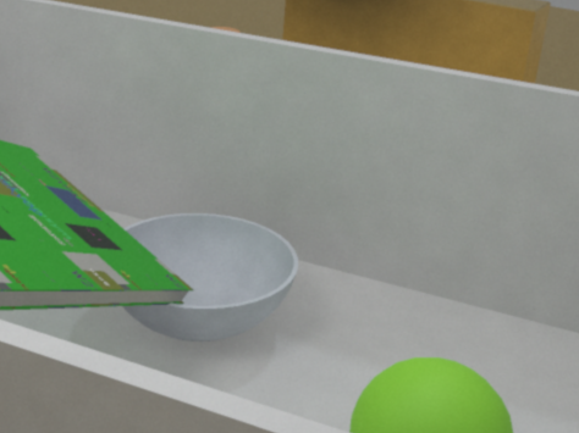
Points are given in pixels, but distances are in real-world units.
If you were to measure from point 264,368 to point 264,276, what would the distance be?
8.5cm

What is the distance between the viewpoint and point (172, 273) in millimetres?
569

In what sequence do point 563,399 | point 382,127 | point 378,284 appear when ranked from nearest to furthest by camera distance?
point 563,399, point 382,127, point 378,284

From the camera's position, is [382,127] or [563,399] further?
[382,127]

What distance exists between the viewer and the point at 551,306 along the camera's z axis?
64.4 cm

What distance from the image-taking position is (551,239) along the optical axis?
2.052 ft

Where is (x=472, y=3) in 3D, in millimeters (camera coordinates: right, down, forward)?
(493, -578, 2481)

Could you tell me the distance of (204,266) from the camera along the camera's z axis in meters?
0.66

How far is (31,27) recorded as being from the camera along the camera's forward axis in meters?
0.72

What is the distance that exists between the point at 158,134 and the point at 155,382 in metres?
0.45

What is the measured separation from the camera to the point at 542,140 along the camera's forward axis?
601 mm

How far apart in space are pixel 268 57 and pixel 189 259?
0.511 feet

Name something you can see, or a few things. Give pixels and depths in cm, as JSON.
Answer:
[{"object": "book", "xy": [0, 223], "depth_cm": 44.0}, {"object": "bowl", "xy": [215, 273], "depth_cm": 65.9}]

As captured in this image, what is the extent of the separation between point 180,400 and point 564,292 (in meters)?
0.42

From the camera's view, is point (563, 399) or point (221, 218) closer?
point (563, 399)

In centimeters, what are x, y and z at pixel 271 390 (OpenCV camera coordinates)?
(-1.1, 10.6, 55.7)

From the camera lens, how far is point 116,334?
1.963 feet

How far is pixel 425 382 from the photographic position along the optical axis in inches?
17.40
